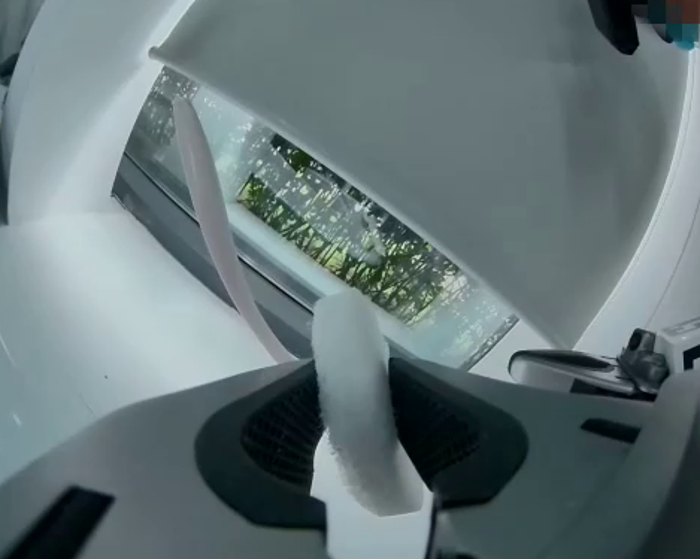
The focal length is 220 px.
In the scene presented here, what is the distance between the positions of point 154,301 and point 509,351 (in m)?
0.672

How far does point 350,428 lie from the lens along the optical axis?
0.087 m

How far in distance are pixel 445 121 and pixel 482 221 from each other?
108 millimetres

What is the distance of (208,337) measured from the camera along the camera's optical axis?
304 millimetres

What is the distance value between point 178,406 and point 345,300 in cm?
7.5

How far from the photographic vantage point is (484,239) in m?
0.208

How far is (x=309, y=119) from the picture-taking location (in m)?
0.190

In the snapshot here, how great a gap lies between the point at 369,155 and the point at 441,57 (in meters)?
0.136

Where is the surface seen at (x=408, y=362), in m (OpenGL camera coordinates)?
(0.024, -0.035, -0.091)

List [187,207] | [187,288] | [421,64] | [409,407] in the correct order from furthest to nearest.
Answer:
[187,207]
[187,288]
[421,64]
[409,407]

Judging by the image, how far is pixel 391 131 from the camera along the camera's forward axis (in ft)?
0.613

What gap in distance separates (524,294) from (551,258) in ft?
0.173

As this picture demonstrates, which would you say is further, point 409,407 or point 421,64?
point 421,64

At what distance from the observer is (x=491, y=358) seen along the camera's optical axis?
45.6cm

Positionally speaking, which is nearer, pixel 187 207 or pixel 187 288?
pixel 187 288

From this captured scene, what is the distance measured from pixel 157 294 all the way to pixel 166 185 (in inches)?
11.37

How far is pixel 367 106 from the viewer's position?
0.594ft

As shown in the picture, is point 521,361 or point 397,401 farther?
point 521,361

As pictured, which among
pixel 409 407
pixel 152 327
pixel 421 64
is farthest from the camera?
pixel 152 327

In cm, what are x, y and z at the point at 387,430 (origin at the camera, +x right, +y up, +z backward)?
(1.5, -6.5, -8.9)

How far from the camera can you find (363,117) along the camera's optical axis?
0.185 m

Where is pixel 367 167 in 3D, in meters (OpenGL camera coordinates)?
(0.017, 0.108, -0.200)

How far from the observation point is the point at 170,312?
290 mm
